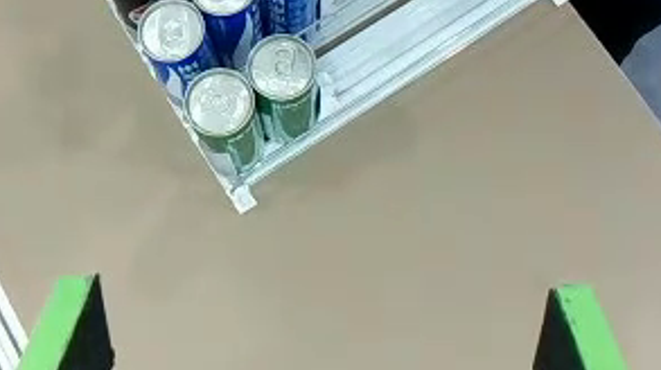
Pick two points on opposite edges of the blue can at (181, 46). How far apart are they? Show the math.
Real size ≈ 4.6 cm
Endpoints: (152, 61), (206, 34)
Apparent size = √((206 - 152)² + (61 - 34)²) = 60 px
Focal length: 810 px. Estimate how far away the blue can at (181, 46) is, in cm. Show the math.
Distance = focal length × real size / apparent size = 810 × 4.6 / 60 = 62.1 cm
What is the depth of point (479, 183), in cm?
70.6
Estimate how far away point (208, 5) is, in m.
0.613
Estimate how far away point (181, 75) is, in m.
0.628
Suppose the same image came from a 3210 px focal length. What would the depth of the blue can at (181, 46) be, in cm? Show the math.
Distance = focal length × real size / apparent size = 3210 × 4.6 / 60 = 246.1 cm
